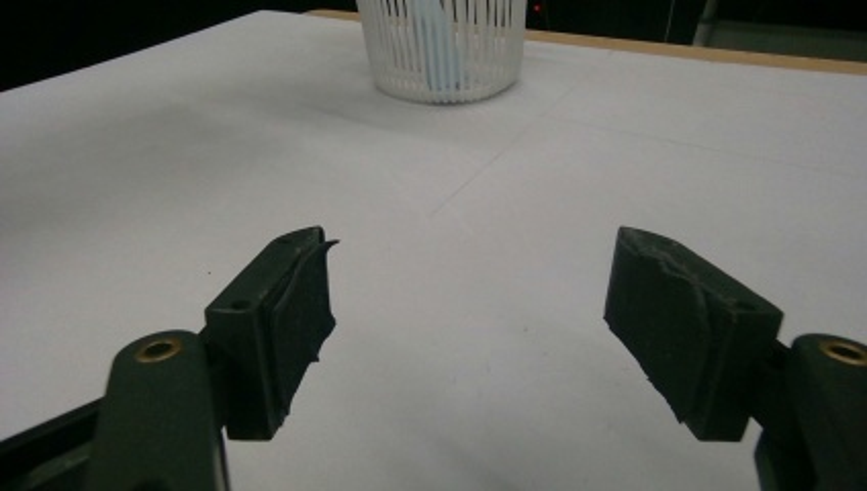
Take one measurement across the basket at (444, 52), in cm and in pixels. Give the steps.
Physical size ≈ 11.9 cm
Edges: (367, 52), (522, 52)
Apparent size = 522 − 367 = 155 px
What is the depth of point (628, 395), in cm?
14.9
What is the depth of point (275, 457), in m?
0.14
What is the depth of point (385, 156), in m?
0.28
